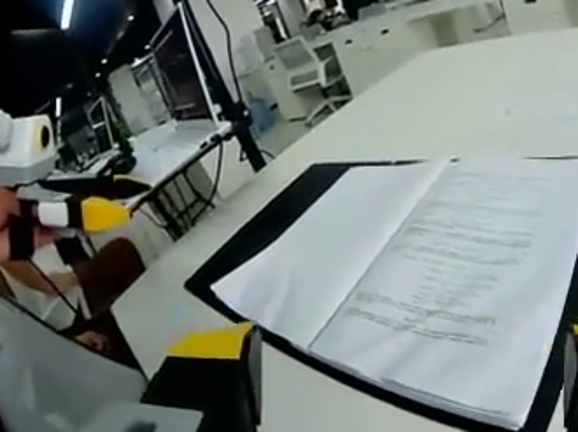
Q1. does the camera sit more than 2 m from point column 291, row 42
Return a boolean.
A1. true

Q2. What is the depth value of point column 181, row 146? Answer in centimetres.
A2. I'd estimate 72.5 cm.

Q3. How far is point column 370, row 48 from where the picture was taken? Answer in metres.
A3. Depth: 2.625 m.

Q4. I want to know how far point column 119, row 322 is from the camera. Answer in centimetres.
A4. About 55.1 cm from the camera.

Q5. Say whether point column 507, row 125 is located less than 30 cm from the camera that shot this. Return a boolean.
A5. false

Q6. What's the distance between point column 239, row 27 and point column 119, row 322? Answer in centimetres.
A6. Around 458.3 cm.

